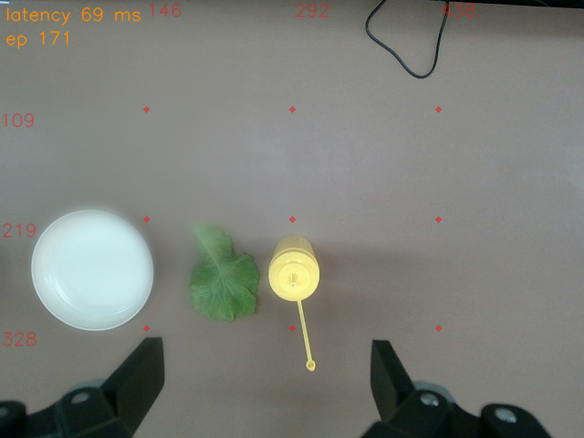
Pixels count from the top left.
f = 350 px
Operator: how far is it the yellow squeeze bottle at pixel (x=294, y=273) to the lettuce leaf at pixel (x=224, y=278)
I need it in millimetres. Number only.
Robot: 199
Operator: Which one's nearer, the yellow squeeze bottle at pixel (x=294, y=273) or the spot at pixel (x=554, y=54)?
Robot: yellow squeeze bottle at pixel (x=294, y=273)
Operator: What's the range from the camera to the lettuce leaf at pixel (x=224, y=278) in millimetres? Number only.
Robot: 571
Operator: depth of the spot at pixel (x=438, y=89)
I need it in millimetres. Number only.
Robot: 568
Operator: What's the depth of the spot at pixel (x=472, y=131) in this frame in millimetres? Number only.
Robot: 572
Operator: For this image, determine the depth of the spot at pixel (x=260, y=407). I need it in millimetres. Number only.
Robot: 603
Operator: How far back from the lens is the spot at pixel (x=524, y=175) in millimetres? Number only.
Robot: 577
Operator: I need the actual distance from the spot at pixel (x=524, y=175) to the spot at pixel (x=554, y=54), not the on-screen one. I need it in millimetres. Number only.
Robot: 198
